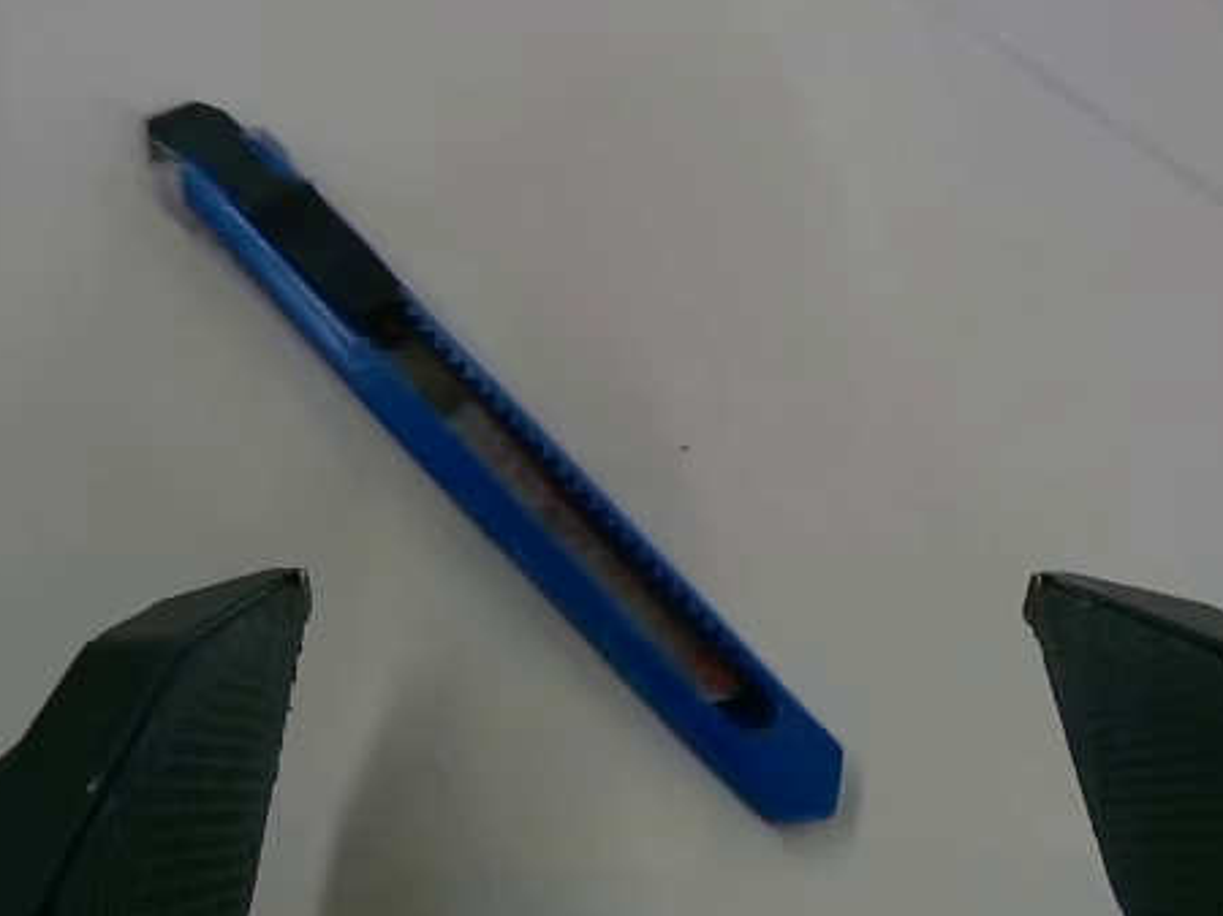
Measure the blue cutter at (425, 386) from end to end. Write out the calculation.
Real size ≈ 12.6 cm
Edges: (166, 114), (829, 811)
Size in the image = √((829 − 166)² + (811 − 114)²) = 962 px
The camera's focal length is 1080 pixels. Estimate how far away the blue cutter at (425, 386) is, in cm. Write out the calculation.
Distance from the camera = focal length × real size ÷ size in the image = 1080 × 12.6 ÷ 962 = 14.1 cm
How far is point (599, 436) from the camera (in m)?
0.15
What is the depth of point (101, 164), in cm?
14.6
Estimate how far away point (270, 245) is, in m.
0.14
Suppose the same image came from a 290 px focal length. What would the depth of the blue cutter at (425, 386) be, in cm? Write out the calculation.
Distance from the camera = focal length × real size ÷ size in the image = 290 × 12.6 ÷ 962 = 3.8 cm
